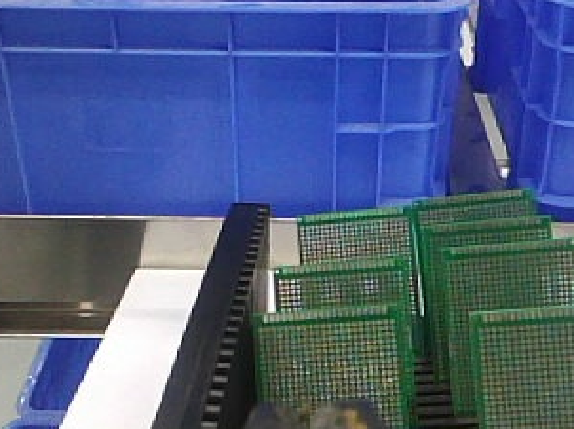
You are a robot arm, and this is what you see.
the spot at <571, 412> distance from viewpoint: 34.7 cm
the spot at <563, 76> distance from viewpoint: 56.7 cm
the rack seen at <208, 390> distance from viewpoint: 31.2 cm
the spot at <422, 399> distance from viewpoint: 42.4 cm
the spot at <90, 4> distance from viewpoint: 55.1 cm
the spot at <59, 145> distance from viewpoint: 60.1 cm
